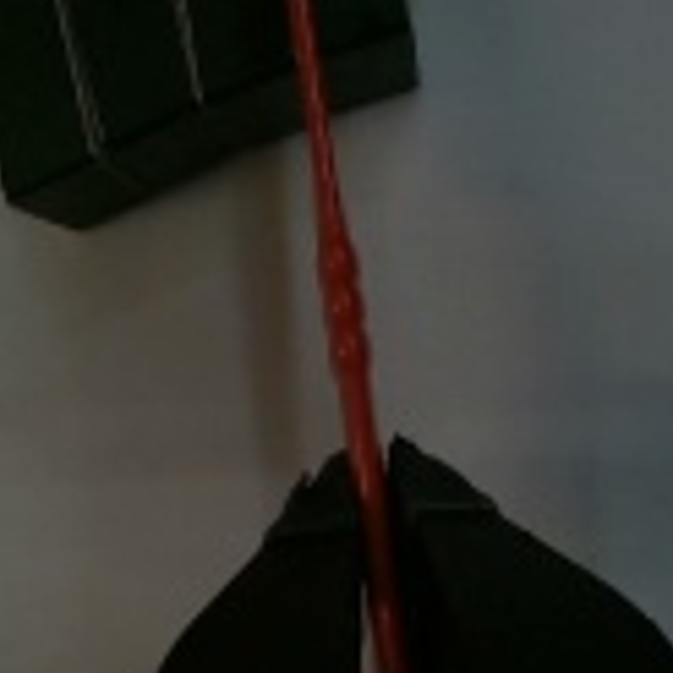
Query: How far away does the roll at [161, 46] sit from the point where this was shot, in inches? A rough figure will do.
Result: That's 7 in.
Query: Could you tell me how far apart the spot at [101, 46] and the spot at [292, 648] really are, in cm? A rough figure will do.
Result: That's roughly 11 cm.
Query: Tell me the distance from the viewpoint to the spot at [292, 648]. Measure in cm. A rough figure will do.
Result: 9 cm from the camera.
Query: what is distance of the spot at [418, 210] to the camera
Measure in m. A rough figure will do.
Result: I'd say 0.20 m.
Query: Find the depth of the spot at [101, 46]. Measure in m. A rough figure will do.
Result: I'd say 0.17 m.
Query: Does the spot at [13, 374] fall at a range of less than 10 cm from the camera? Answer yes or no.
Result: no
